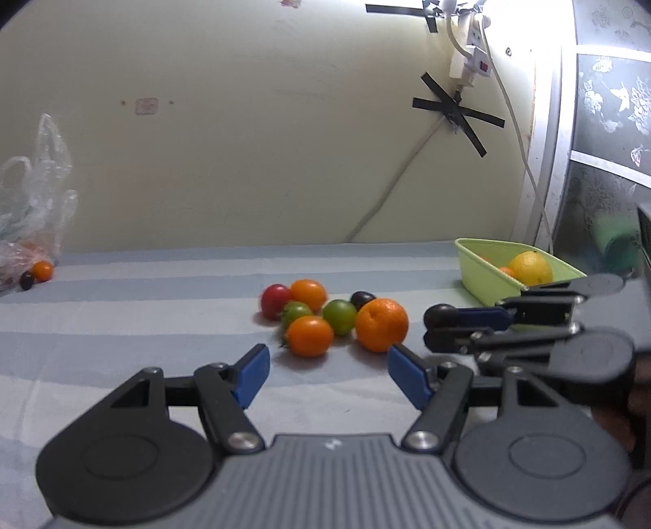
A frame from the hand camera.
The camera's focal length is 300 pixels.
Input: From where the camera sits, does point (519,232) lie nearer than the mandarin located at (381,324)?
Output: No
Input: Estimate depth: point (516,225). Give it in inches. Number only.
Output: 24.7
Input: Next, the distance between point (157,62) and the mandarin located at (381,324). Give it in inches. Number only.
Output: 17.9
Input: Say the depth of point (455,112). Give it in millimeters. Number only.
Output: 460
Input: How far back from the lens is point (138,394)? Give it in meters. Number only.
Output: 0.073
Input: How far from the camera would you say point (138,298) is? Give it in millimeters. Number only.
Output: 263
